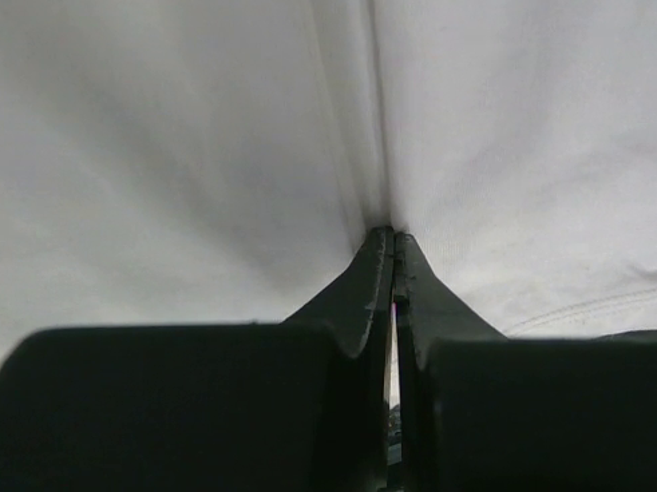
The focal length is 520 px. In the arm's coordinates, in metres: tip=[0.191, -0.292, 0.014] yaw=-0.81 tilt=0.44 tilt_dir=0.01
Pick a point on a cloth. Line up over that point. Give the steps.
Cloth: at (534, 56)
Where the gripper would land: (394, 247)
Error right in the picture ≈ 0.035 m
Error up in the picture ≈ 0.054 m
Picture right, in the arm's axes = (cos(yaw), sin(yaw)) = (cos(-0.81), sin(-0.81)) = (0.689, -0.724)
Picture up, in the arm's axes = (-sin(yaw), cos(yaw)) = (0.724, 0.689)
Move = error right × picture right + error up × picture up = 0.035 × (0.689, -0.724) + 0.054 × (0.724, 0.689) = (0.063, 0.012) m
Target = tip + move = (0.191, -0.292) + (0.063, 0.012) = (0.254, -0.280) m
Distance to move = √(0.063² + 0.012²) = 0.064 m
Lined up before moving (within 0.02 m)? 0.064 ≥ 0.02, so no
